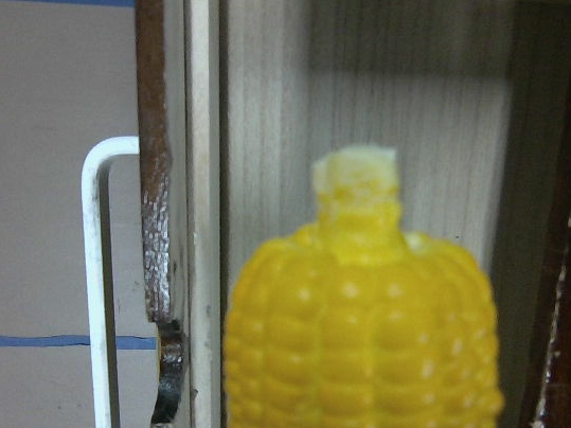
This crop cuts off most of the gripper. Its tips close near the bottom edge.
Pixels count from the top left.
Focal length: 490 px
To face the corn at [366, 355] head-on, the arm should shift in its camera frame up.
